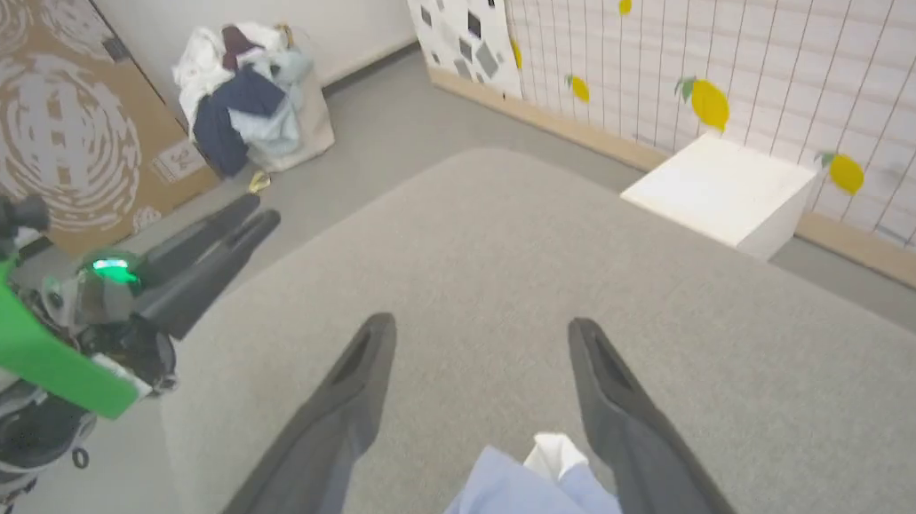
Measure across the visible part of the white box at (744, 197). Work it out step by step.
Physical span ~ 24.8 cm
Edge pixels: (661, 164), (798, 218)
Span in the image = sqrt((798 - 661)**2 + (218 - 164)**2) = 147 px
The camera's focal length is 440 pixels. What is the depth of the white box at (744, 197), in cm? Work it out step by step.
Depth = focal length * physical span / span in the image = 440 * 24.8 / 147 = 74.2 cm
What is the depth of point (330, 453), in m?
0.07
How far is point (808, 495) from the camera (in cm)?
24.3
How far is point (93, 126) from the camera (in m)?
1.33
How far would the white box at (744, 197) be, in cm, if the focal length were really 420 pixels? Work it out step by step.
Depth = focal length * physical span / span in the image = 420 * 24.8 / 147 = 70.9 cm
